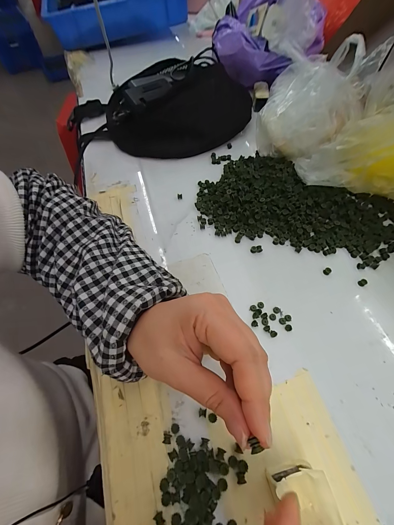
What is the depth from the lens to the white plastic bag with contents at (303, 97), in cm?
34.3
